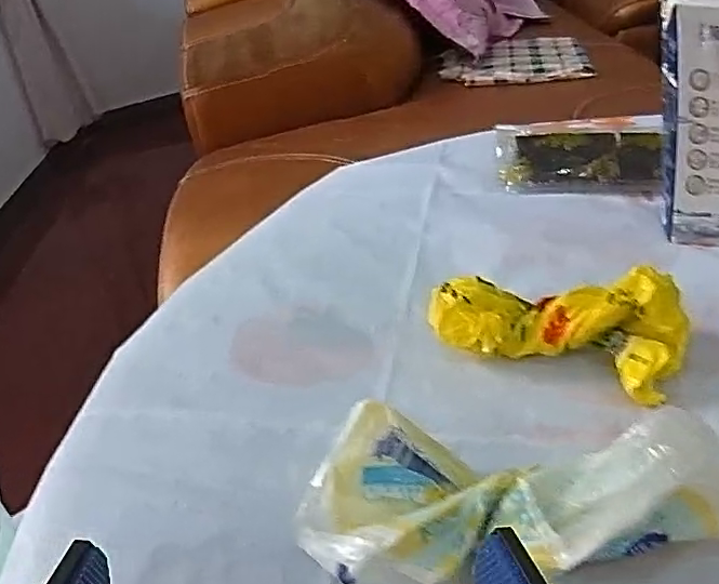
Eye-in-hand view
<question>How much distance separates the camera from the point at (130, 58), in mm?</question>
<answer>2441 millimetres</answer>
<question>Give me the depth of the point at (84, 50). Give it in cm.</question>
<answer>238.3 centimetres</answer>
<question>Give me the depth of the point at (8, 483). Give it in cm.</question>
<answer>112.5 centimetres</answer>
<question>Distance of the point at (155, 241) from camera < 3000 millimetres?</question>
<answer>yes</answer>
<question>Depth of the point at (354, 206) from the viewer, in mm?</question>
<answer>390 millimetres</answer>
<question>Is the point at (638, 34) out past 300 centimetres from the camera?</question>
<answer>no</answer>
